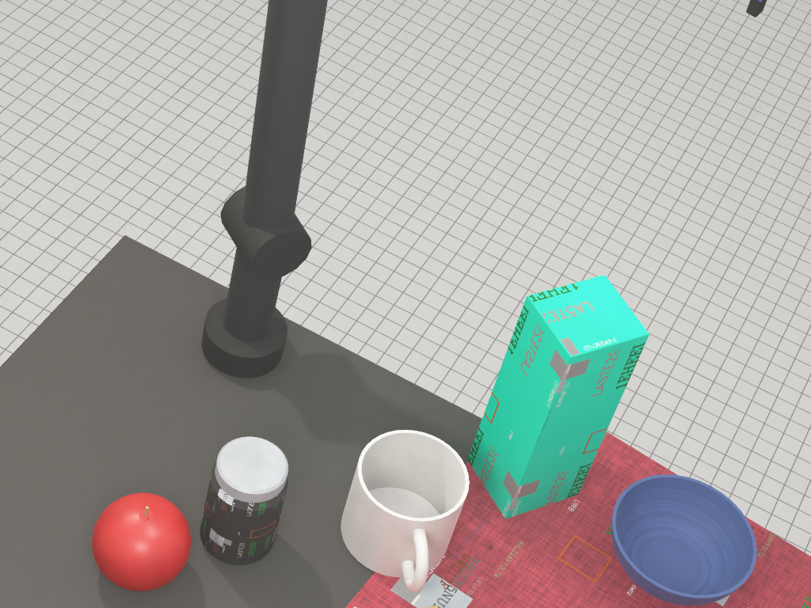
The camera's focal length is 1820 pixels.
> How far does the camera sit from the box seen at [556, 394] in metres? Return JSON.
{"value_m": 1.4}
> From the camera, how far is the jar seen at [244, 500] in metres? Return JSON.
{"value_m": 1.4}
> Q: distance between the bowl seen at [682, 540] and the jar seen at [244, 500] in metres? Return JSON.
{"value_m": 0.4}
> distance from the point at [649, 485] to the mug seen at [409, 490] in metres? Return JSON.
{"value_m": 0.2}
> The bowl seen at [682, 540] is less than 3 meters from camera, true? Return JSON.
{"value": true}
